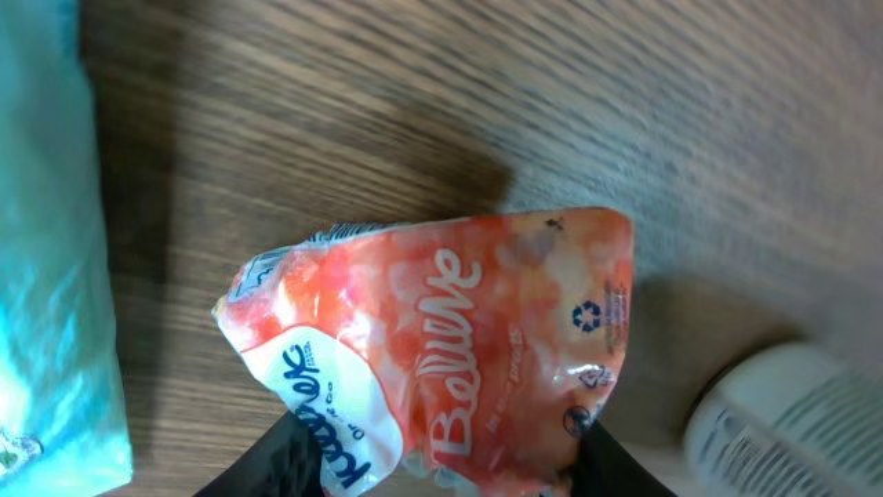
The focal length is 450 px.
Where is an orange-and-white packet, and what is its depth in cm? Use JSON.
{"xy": [431, 333], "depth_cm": 7.2}
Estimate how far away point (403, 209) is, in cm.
10.0
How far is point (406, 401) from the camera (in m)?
0.073
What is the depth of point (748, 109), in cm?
11.4
